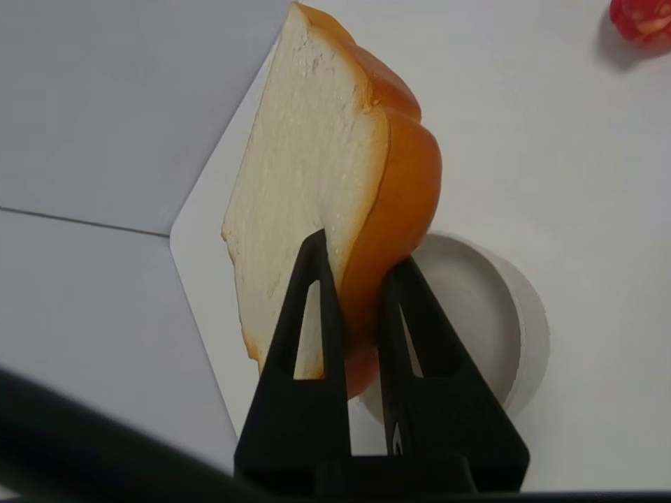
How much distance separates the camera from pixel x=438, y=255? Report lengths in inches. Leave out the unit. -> 10.8
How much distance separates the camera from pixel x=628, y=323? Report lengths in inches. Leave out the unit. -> 9.0
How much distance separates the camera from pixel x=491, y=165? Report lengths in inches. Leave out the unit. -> 11.2
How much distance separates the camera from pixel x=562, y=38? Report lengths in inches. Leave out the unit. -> 10.4
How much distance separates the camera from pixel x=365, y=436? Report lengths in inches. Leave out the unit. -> 12.8
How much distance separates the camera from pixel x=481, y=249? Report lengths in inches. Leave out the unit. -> 9.1
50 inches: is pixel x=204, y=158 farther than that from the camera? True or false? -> false
